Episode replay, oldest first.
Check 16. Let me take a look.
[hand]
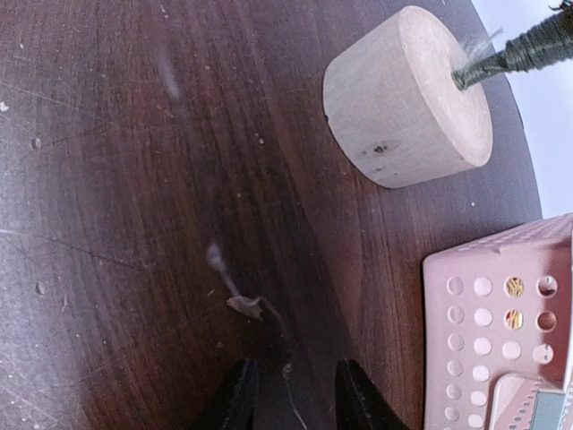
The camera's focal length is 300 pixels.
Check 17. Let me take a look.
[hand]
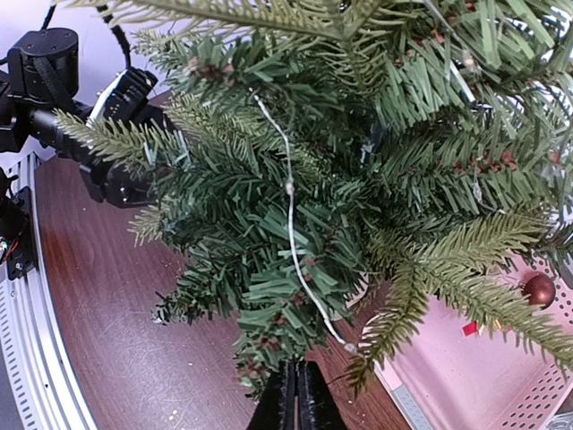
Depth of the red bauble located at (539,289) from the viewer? about 295 millimeters
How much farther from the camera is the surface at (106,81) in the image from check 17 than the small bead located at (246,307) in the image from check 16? 422 millimeters
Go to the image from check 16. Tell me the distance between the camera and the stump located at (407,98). about 97 millimeters
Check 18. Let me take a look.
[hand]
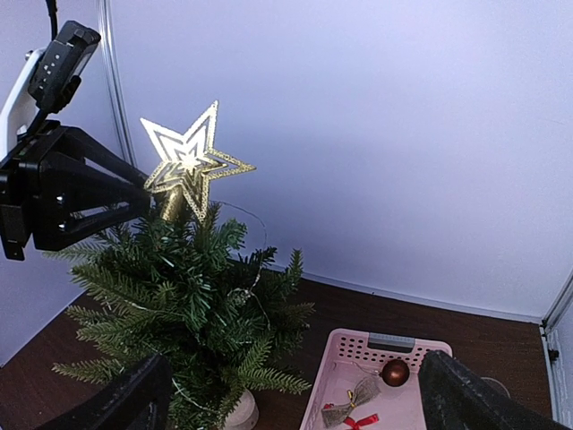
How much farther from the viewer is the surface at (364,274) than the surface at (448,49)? about 283 millimeters
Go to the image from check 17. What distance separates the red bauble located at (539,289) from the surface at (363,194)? about 357 millimeters
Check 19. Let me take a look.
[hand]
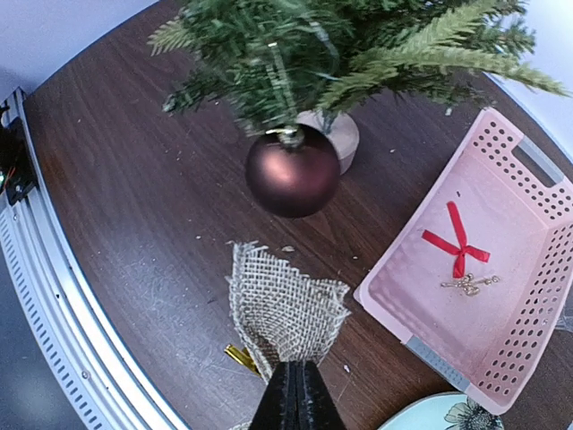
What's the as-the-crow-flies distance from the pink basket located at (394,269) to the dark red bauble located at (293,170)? about 237 millimeters
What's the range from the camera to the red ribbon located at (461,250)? about 332 millimeters
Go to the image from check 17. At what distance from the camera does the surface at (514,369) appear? about 276 millimeters
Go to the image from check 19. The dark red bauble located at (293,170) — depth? about 138 millimeters
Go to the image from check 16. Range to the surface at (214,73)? about 103 millimeters
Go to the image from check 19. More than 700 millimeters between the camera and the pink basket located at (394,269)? no
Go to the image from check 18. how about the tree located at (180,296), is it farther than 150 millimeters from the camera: yes
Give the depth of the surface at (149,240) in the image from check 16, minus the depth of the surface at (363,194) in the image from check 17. -38 millimeters
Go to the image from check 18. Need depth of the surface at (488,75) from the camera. about 391 millimeters
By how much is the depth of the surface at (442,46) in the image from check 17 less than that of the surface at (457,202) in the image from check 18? 448 millimeters
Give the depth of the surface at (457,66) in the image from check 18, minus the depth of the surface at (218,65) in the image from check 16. 303 millimeters
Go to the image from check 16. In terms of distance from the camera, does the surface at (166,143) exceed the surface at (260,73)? no
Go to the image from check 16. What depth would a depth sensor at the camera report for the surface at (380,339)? about 129 millimeters
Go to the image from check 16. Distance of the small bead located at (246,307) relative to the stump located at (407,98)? about 92 millimeters
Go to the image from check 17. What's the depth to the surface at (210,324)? about 329 millimeters
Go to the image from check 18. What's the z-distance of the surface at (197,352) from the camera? about 241 millimeters
